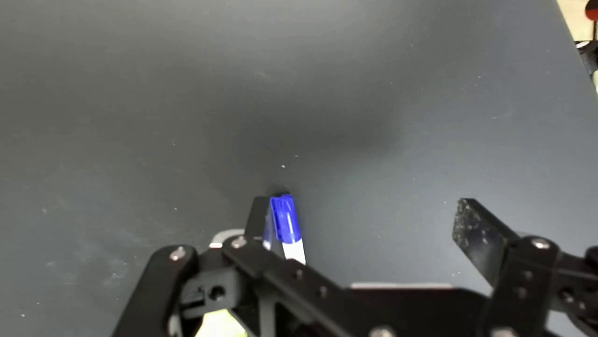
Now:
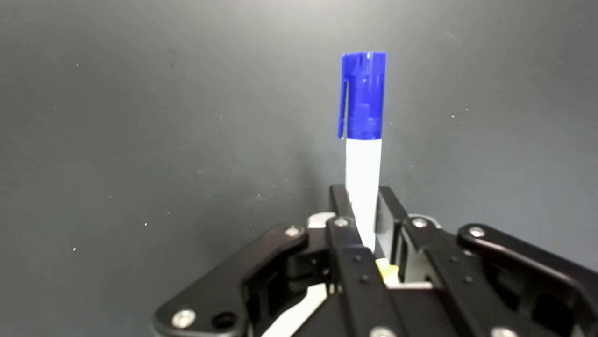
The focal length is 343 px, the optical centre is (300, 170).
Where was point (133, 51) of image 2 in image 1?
out of view
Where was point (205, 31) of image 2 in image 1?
out of view
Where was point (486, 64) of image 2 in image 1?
[307, 105]
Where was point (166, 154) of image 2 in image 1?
[11, 255]
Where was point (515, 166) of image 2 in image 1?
[355, 206]
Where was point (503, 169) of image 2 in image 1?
[344, 211]
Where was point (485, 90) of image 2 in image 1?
[311, 134]
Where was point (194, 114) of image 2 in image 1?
[18, 214]
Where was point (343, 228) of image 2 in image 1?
on the gripper
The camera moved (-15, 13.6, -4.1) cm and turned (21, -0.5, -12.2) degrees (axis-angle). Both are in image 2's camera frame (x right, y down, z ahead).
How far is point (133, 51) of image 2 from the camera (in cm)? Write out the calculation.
In image 1: out of view, so can't triangulate
Estimated depth ≈ 31.1 cm
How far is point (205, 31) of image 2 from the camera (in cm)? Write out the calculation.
In image 1: out of view, so can't triangulate
Estimated depth ≈ 30.8 cm
